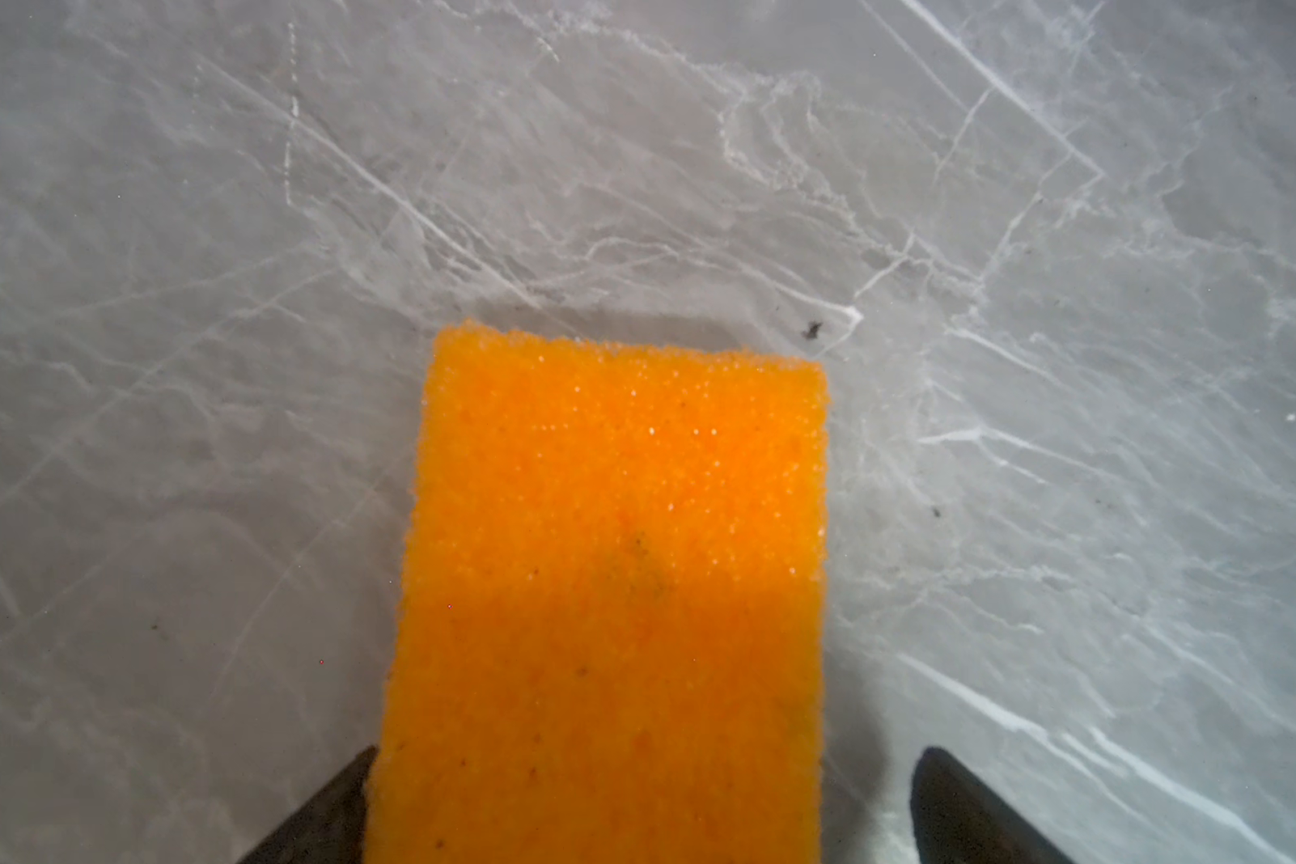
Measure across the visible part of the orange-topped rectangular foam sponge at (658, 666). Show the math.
True size ≈ 6.7 cm
Opposite edges: (397, 643), (821, 681)
Apparent size = √((821 - 397)² + (681 - 643)²) = 426 px
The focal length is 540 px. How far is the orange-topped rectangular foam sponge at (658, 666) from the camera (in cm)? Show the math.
Distance = focal length · true size / apparent size = 540 · 6.7 / 426 = 8.5 cm
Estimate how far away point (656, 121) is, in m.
0.121
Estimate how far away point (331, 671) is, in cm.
10.1
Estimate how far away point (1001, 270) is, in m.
0.121
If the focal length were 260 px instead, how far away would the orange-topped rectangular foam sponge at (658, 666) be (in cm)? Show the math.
Distance = focal length · true size / apparent size = 260 · 6.7 / 426 = 4.1 cm
